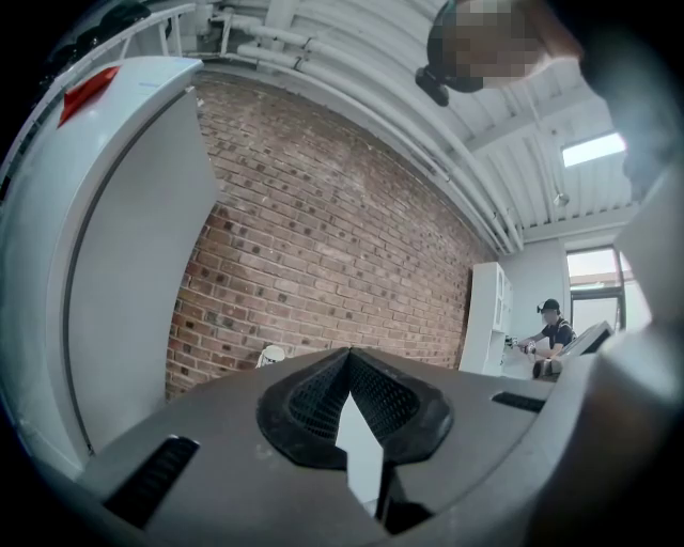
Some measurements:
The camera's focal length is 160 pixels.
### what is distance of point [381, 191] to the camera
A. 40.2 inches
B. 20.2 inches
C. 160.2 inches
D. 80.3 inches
A

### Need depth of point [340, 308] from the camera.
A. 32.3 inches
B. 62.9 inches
A

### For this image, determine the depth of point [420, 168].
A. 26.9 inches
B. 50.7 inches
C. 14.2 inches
B

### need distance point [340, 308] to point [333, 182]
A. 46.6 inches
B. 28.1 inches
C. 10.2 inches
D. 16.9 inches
B

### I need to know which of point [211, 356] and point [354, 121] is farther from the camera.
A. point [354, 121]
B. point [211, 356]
A

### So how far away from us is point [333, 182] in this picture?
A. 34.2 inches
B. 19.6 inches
A

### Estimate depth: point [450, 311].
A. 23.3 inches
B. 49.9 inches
B

